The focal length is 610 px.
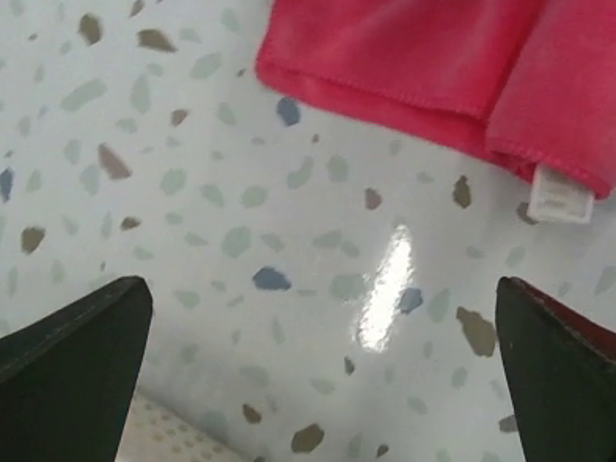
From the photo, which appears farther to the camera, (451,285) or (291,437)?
(291,437)

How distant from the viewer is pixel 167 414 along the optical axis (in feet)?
1.116

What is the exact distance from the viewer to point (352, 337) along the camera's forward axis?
1.033ft

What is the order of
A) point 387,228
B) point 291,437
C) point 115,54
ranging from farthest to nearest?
point 115,54 > point 291,437 > point 387,228

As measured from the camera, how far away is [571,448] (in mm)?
98

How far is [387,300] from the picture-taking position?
1.008 ft

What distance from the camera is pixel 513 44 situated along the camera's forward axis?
26.3cm

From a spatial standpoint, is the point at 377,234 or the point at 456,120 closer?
the point at 456,120

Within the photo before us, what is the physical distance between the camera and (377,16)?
0.291 meters

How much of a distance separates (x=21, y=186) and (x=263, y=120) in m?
0.165

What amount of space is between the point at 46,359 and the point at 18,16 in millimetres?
341

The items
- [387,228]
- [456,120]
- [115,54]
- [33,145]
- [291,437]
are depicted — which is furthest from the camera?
[33,145]

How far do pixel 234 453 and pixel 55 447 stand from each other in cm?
25.2

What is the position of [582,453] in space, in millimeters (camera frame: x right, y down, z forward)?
(43, 34, 94)

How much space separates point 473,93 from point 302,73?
89 mm

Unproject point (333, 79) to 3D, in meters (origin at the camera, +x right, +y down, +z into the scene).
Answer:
(0.013, -0.076, 0.303)

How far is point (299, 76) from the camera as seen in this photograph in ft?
1.021

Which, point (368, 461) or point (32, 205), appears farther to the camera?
point (32, 205)

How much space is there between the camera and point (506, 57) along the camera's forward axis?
0.864ft

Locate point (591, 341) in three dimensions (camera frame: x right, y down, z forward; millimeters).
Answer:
(47, 18, 100)

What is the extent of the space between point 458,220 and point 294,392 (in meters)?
0.124

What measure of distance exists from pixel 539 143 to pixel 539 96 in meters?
0.019

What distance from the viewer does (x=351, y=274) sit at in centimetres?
31.3
